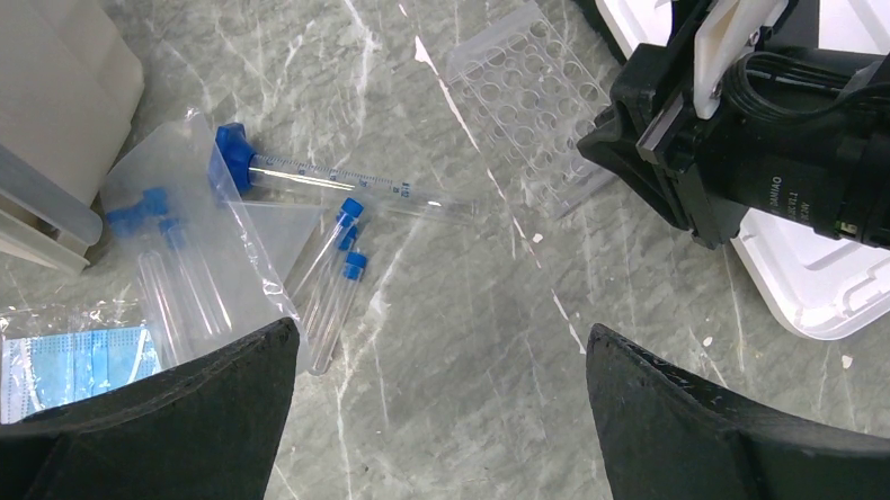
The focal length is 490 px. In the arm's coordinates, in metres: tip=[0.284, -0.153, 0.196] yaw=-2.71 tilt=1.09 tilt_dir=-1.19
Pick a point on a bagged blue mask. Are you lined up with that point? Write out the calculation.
Bagged blue mask: pixel (63, 368)
Going straight down, the gripper lands at: (428, 353)
Gap right in the image ≈ -0.233 m
Gap up in the image ≈ -0.013 m
Image right, in the arm's axes = (cos(yaw), sin(yaw)) = (cos(-2.71), sin(-2.71)) = (-0.908, -0.418)
Image up, in the arm's axes = (-sin(yaw), cos(yaw)) = (0.418, -0.908)
Move = gap right · image right + gap up · image up = -0.233 · (-0.908, -0.418) + (-0.013) · (0.418, -0.908) = (0.206, 0.109) m
New position = tip + move = (0.284, -0.153) + (0.206, 0.109) = (0.490, -0.044) m
Distance to move = √(0.206² + 0.109²) = 0.233 m
Lined up (within 0.02 m)? 0.233 ≥ 0.02, so no
